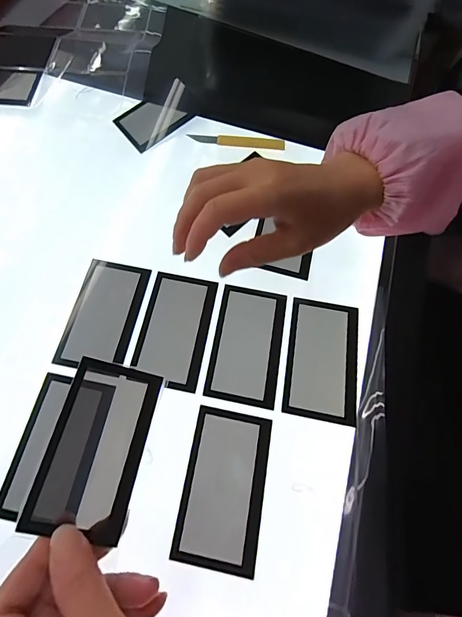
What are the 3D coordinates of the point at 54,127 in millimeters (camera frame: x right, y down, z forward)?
(-180, -188, 348)

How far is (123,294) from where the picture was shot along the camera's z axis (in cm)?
31.0

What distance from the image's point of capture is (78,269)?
1.168ft

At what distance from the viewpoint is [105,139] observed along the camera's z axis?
0.351 metres

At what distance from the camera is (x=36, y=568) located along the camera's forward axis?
0.224m

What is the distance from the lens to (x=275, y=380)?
304 millimetres

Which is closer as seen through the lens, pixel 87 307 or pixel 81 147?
pixel 87 307

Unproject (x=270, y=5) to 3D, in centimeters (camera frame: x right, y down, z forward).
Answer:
(4.7, -36.2, 36.9)

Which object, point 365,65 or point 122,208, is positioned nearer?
point 122,208

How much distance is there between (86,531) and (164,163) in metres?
0.283

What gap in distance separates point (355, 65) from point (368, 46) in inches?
0.95

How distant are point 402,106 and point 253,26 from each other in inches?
9.57

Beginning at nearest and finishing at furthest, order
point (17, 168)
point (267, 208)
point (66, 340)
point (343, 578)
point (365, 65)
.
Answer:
point (267, 208), point (343, 578), point (66, 340), point (17, 168), point (365, 65)

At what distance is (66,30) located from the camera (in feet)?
1.339

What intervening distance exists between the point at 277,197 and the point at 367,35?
32.0 cm

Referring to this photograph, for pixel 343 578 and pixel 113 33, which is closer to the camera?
pixel 343 578

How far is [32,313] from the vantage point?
34.4cm

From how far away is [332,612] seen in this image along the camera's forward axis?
0.881 feet

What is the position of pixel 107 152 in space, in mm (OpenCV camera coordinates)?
(-125, -162, 352)

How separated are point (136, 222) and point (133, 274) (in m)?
0.074

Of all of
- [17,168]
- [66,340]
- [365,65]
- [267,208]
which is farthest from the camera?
[365,65]

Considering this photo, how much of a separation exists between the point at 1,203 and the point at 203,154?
0.196 meters

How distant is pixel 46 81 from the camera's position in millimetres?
360
